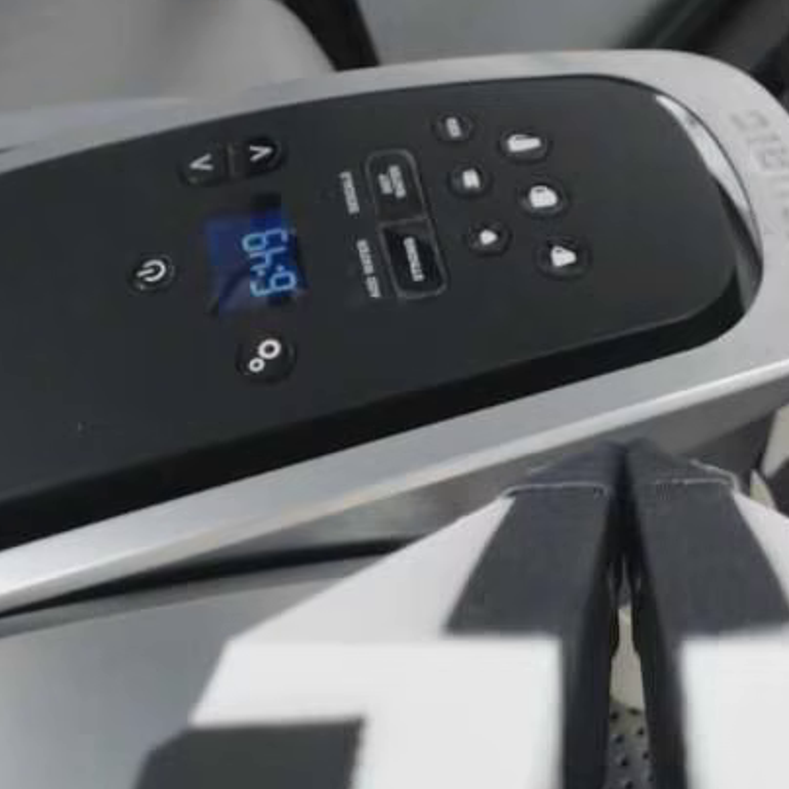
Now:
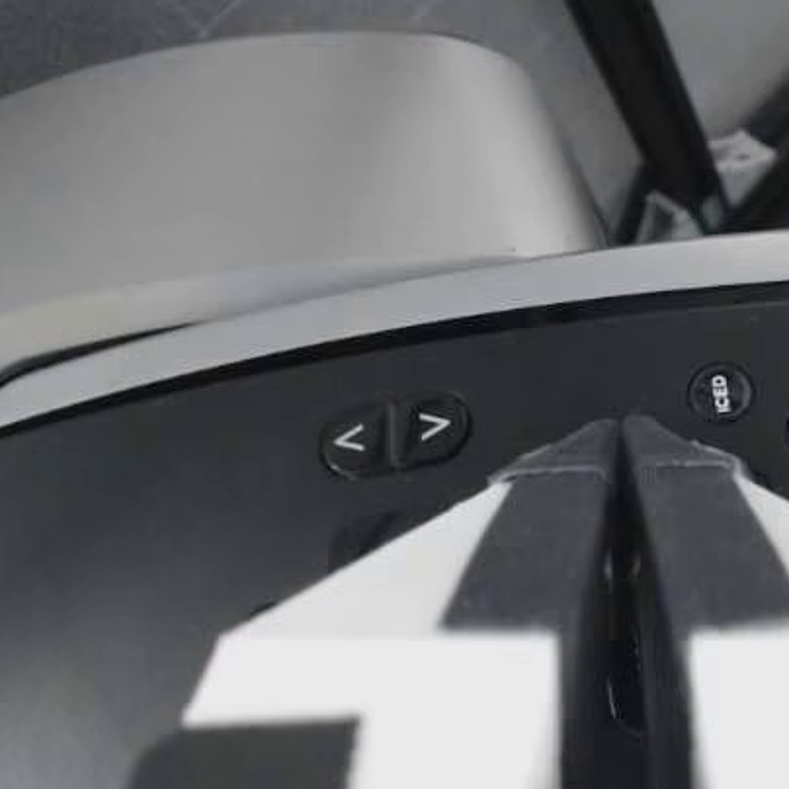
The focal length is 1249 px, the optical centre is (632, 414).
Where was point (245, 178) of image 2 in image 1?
[103, 56]
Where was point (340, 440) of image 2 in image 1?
[195, 164]
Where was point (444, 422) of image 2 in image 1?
[267, 149]
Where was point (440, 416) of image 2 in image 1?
[265, 146]
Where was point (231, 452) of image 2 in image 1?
[111, 182]
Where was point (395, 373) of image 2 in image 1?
[230, 132]
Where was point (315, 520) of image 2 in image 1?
[177, 212]
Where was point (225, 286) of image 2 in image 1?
[95, 107]
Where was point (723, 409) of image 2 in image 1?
[455, 138]
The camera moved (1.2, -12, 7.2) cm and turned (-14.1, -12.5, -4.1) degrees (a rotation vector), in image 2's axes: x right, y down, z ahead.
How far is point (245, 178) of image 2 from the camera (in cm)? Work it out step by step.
Same point in image 1: (103, 56)
Lens distortion: small
Without the rotation = (103, 56) rotated by (14.1, 12.5, 4.1) degrees = (402, -303)
Shift in y = -303 - 178 = -481 px
Pixels from centre = -303 - 414 = -717 px
Depth = (focal length * move down - pixels from centre * move ahead) / shift = (1249 * (-12) - (-717) * 7.2) / (-481) = (-14988 - (-5162.4)) / (-481) = -9825.6 / (-481) = 20.4 cm
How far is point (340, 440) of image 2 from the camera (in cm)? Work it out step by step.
Same point in image 1: (195, 164)
Lens distortion: small
Without the rotation = (195, 164) rotated by (14.1, 12.5, 4.1) degrees = (491, -181)
Shift in y = -181 - 440 = -621 px
Pixels from centre = -181 - 414 = -595 px
Depth = (focal length * move down - pixels from centre * move ahead) / shift = (1249 * (-12) - (-595) * 7.2) / (-621) = (-14988 - (-4284)) / (-621) = -10704 / (-621) = 17.2 cm
